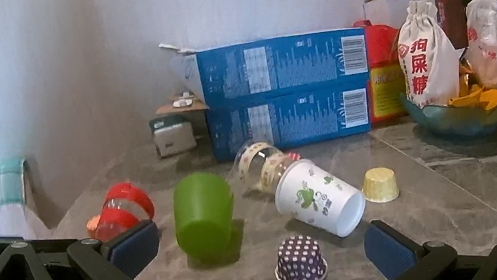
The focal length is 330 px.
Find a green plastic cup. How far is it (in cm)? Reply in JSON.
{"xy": [203, 216], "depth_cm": 31.2}
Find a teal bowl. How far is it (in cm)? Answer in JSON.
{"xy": [462, 117], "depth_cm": 42.5}
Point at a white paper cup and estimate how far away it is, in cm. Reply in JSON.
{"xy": [318, 198], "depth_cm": 30.8}
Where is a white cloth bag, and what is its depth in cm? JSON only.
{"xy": [425, 61], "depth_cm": 46.4}
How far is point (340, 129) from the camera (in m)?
0.599
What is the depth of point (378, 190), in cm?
36.9
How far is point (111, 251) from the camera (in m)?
0.095
